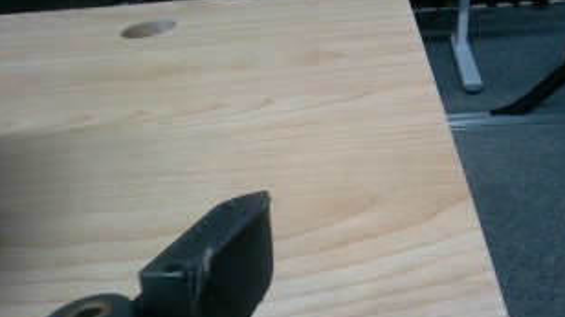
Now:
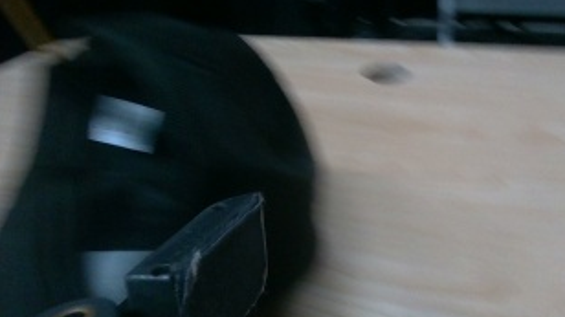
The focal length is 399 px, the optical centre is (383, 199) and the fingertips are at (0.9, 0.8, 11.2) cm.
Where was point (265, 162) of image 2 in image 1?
out of view
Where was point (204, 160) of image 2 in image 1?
out of view
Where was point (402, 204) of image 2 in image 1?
[142, 149]
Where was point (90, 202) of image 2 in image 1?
out of view
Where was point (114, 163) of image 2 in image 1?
out of view
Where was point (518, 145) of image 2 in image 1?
[292, 67]
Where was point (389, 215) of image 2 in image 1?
[121, 164]
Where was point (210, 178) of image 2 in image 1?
out of view
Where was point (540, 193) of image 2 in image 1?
[313, 105]
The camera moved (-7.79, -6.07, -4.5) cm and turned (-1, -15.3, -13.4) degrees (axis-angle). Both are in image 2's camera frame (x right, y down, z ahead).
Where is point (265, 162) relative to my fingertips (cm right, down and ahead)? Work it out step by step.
Match in image 1: out of view, so can't triangulate
Estimated depth ≈ 17.5 cm
Right of the camera = (x - centre x) · depth / focal length = (265 - 383) · 17.5 / 399 = -5.2 cm
Down from the camera = (y - centre y) · depth / focal length = (162 - 199) · 17.5 / 399 = -1.6 cm
From the fingertips = (right, down, depth) - fingertips = (-5.2, -1.6, 17.5) - (0.9, 0.8, 11.2) = (-6.1, -2.4, 6.3) cm
Between the fingers? no
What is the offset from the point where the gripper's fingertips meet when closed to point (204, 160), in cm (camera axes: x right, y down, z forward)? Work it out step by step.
Match in image 1: out of view, so can't triangulate
Estimated depth ≈ 15.4 cm
Right of the camera = (x - centre x) · depth / focal length = (204 - 383) · 15.4 / 399 = -6.9 cm
Down from the camera = (y - centre y) · depth / focal length = (160 - 199) · 15.4 / 399 = -1.5 cm
From the fingertips = (right, down, depth) - fingertips = (-6.9, -1.5, 15.4) - (0.9, 0.8, 11.2) = (-7.8, -2.3, 4.2) cm
Between the fingers? no
